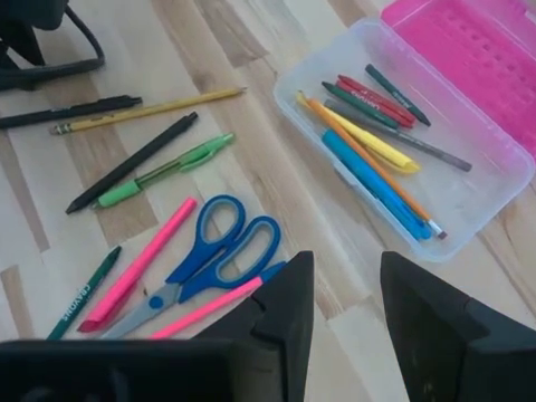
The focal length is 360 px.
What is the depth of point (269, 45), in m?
0.384
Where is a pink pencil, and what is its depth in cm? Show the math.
Pixel: (109, 305)
Endpoints: (87, 332), (195, 201)
Span in pixels = √((195 - 87)² + (332 - 201)²) = 170 px
Actual span ≈ 13.4 cm
Distance = focal length · actual span / span in pixels = 360 · 13.4 / 170 = 28.4 cm
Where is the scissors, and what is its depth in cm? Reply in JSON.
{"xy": [194, 277], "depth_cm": 30.1}
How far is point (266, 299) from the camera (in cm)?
7.3
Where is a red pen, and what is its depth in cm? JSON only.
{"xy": [343, 78], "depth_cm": 36.5}
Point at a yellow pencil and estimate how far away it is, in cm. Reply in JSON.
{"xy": [63, 128], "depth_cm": 34.3}
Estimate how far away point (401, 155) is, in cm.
33.2
